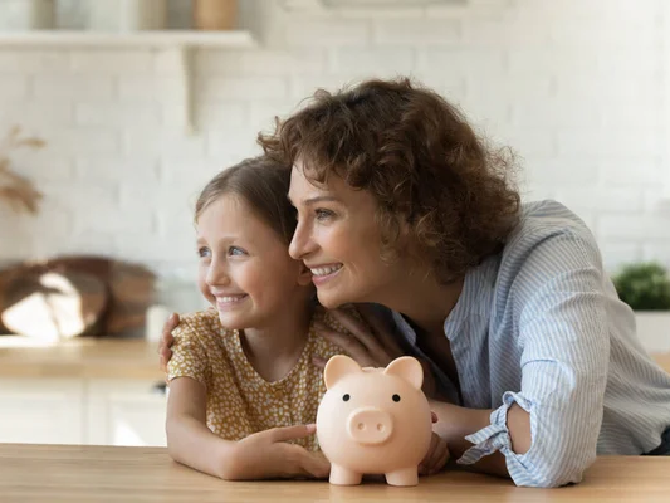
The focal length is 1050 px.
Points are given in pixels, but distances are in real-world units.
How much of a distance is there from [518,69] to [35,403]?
70.2 inches

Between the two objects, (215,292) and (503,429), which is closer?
(503,429)

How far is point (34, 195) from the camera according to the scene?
136 inches

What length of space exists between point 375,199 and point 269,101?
2125 millimetres

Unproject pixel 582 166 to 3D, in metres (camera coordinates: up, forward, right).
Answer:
(0.27, 3.33, 0.78)

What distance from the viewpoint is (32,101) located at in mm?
3463

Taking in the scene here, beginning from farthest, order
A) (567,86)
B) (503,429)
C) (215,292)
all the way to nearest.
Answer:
(567,86)
(215,292)
(503,429)

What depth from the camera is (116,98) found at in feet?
11.3

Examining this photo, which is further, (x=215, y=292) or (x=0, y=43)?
(x=0, y=43)

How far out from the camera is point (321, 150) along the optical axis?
51.2 inches

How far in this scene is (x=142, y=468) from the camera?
46.9 inches

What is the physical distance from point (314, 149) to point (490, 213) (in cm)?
27

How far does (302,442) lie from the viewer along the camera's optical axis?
1.42 meters

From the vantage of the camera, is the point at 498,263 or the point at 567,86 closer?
the point at 498,263

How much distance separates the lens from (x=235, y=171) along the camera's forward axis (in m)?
1.45

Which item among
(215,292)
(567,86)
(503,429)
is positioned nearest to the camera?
(503,429)

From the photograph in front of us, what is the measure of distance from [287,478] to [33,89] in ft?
8.58

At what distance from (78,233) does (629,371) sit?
2.29 metres

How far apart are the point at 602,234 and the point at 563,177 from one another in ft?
0.71

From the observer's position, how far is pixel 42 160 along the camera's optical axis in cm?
346

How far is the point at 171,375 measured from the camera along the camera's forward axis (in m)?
1.35

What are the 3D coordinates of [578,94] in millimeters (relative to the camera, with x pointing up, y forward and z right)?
(496, 3330, 773)

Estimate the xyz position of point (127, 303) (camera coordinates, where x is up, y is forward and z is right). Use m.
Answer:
(-0.17, 3.41, -0.68)
